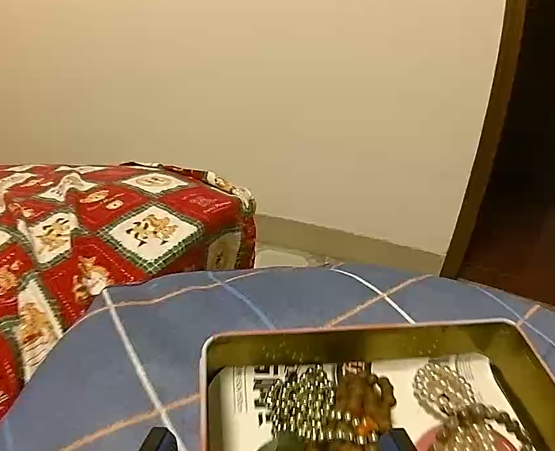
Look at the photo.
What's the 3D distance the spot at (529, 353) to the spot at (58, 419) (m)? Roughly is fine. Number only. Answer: 0.28
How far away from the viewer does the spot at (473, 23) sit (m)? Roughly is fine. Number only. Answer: 1.00
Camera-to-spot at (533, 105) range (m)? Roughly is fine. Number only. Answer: 2.30
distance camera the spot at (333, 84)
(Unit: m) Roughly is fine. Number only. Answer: 1.22
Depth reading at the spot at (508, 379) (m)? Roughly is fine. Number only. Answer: 0.23
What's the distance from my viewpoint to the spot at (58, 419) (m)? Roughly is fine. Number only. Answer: 0.18
